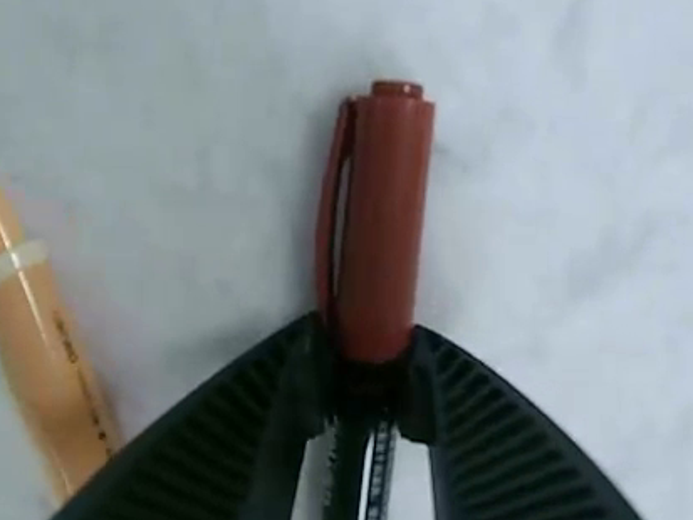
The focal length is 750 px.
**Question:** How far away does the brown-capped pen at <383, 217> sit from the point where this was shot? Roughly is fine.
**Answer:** around 12 centimeters

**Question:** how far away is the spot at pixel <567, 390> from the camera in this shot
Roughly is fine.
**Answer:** around 14 centimeters

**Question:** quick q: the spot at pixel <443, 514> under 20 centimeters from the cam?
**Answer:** yes

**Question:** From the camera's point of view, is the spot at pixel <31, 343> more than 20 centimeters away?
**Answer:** no

